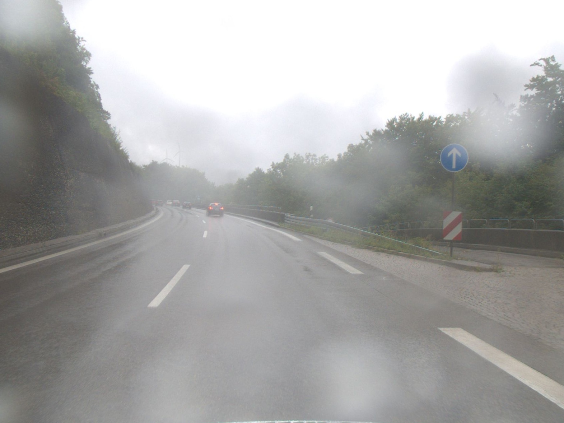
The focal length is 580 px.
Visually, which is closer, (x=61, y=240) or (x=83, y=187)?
(x=61, y=240)

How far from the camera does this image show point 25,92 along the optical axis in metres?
22.8

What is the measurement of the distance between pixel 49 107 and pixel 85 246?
28.1ft

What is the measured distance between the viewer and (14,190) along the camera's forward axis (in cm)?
1848

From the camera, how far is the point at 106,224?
31111mm

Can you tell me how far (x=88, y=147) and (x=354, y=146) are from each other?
142ft

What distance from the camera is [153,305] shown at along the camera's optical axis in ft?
28.6

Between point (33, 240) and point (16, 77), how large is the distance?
6910mm

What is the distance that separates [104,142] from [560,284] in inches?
1307

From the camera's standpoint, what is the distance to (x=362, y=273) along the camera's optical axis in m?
13.4

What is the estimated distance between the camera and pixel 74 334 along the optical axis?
6.74 m

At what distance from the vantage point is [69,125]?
2900cm

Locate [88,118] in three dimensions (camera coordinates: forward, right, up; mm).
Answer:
(35229, -11829, 5396)

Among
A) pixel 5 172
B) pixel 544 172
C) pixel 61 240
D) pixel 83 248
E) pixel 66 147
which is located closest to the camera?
pixel 5 172

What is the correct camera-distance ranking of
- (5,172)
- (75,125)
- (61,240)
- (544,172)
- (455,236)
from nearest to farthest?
1. (455,236)
2. (5,172)
3. (61,240)
4. (75,125)
5. (544,172)

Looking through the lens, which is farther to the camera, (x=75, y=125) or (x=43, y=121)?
(x=75, y=125)

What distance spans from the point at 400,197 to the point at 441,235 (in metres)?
1.51

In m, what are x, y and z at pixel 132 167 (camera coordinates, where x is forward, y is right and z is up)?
(54.84, -14.20, 4.01)

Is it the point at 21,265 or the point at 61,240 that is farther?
the point at 61,240

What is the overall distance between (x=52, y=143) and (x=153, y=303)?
1825 centimetres

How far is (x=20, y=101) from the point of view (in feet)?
72.3

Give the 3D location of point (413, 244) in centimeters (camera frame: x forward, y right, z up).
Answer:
(1797, 405, -97)

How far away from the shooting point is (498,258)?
1567 cm
